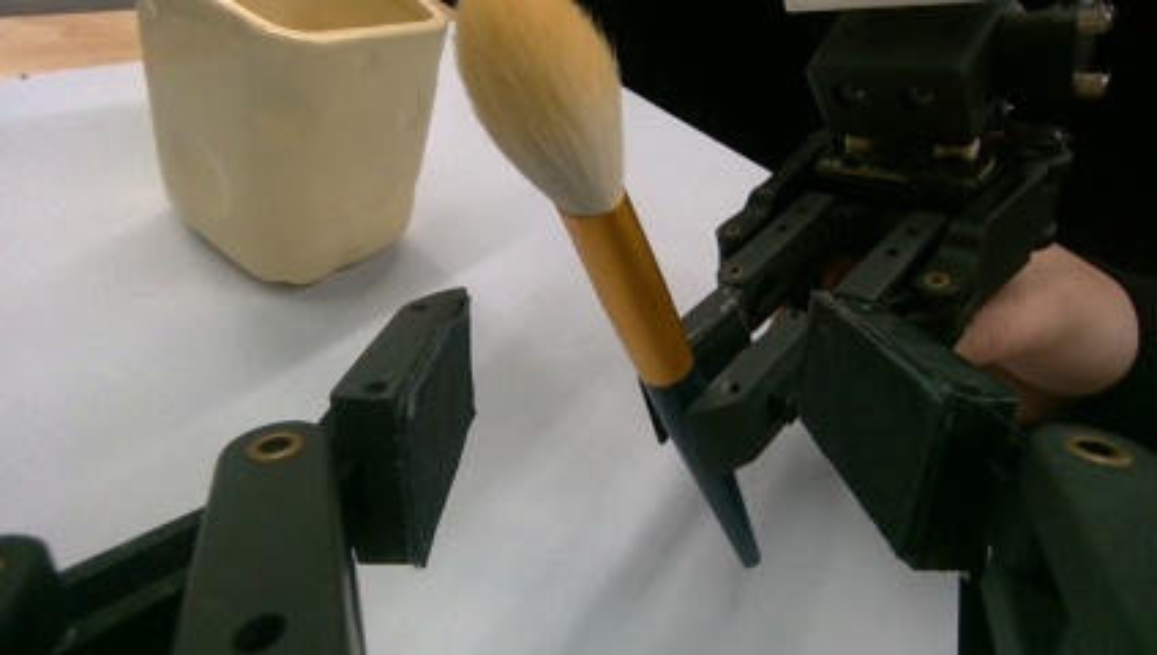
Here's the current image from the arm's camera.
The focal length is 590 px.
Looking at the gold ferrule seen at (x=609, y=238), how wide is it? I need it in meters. about 0.012m
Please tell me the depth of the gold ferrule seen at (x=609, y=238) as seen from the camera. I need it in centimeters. about 9.7cm
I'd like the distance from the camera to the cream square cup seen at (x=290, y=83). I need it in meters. about 0.187m
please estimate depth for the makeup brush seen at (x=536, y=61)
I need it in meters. about 0.075m
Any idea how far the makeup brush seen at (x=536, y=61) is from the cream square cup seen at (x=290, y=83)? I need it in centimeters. about 14.8cm
